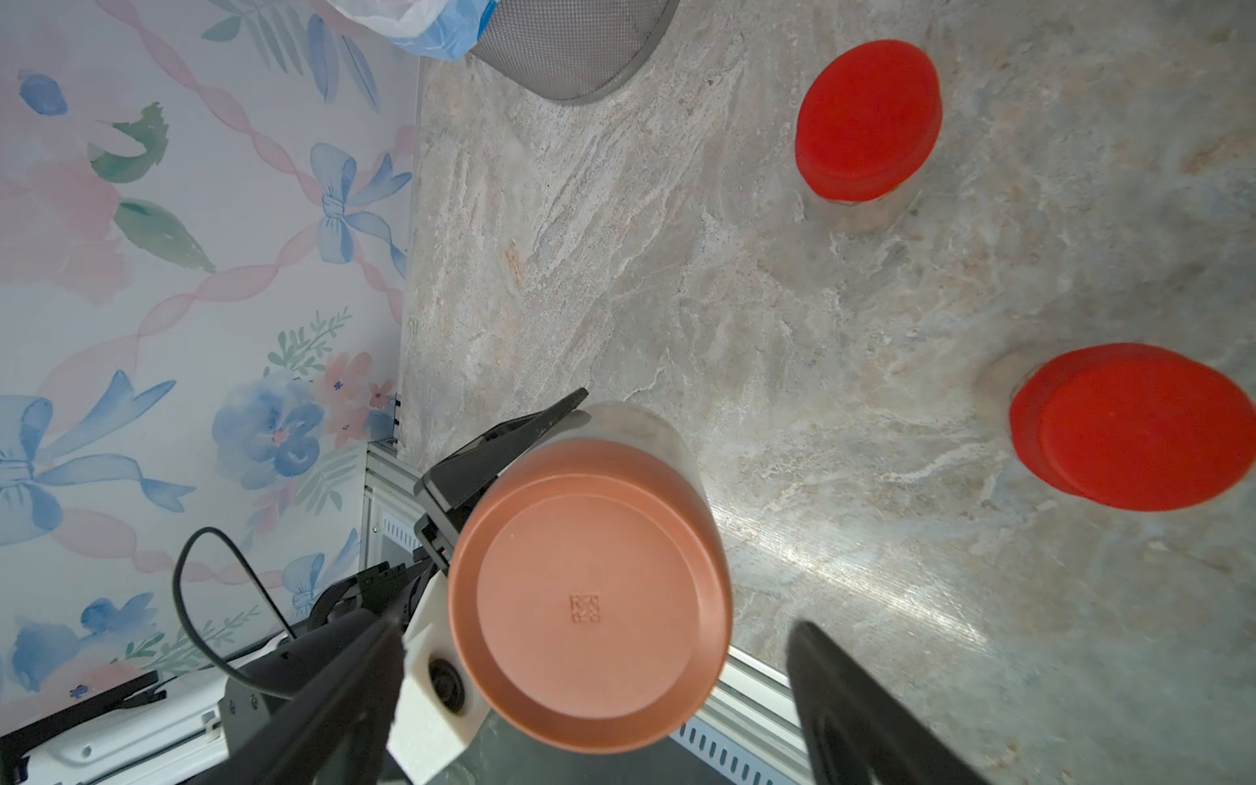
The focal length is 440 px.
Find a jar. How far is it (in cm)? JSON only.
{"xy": [870, 116], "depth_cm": 23.5}
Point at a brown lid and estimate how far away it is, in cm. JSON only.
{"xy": [591, 600], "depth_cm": 12.0}
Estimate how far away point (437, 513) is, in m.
0.20
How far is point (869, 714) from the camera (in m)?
0.07
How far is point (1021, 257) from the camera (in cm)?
30.1
